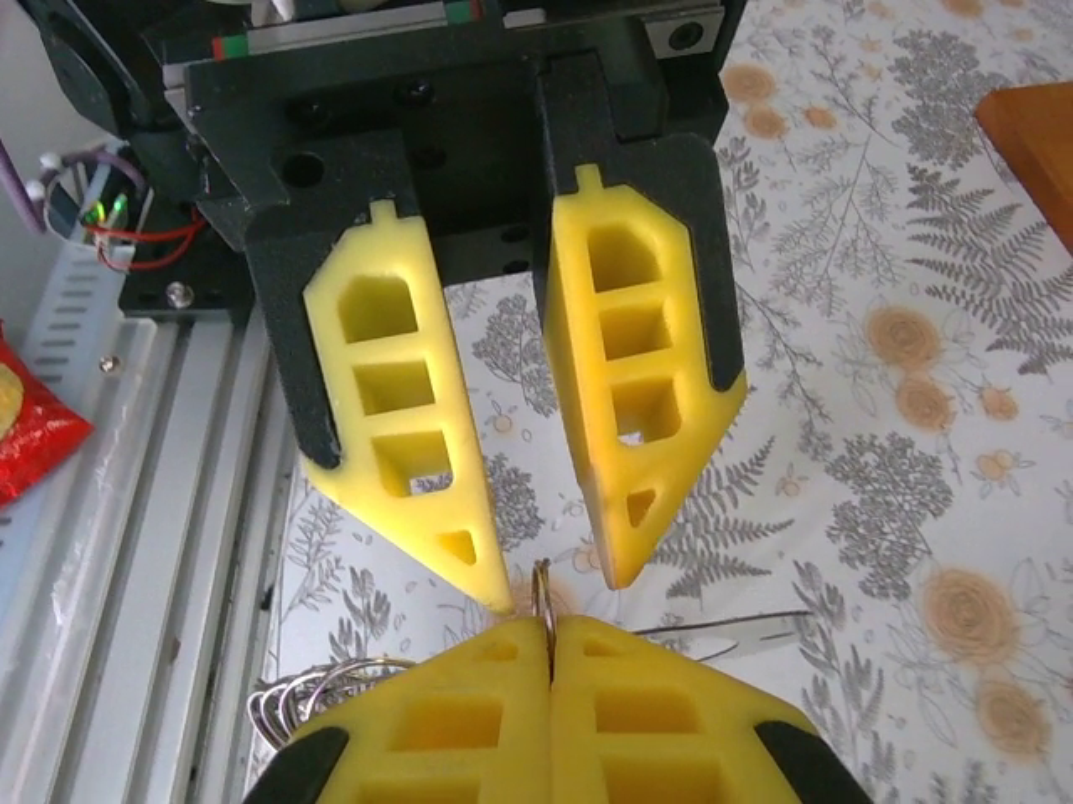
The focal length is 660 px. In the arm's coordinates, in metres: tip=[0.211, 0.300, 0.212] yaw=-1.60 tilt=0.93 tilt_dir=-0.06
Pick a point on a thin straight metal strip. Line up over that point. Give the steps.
Thin straight metal strip: at (103, 771)
Where the gripper would land: (527, 717)
Error right in the image: about -0.170 m
Error up in the image: about -0.018 m
Image right, in the arm's axes = (cos(yaw), sin(yaw)) = (cos(-1.60), sin(-1.60)) = (-0.029, -1.000)
Image up, in the arm's axes = (-sin(yaw), cos(yaw)) = (1.000, -0.029)
Move = error right * image right + error up * image up = -0.170 * (-0.029, -1.000) + (-0.018) * (1.000, -0.029) = (-0.013, 0.171) m
Target = tip + move = (0.211, 0.300) + (-0.013, 0.171) = (0.198, 0.471) m
Length of the move = sqrt((-0.013)^2 + 0.171^2) = 0.171 m
Lined up before the move (within 0.02 m)? 0.171 >= 0.02, so no
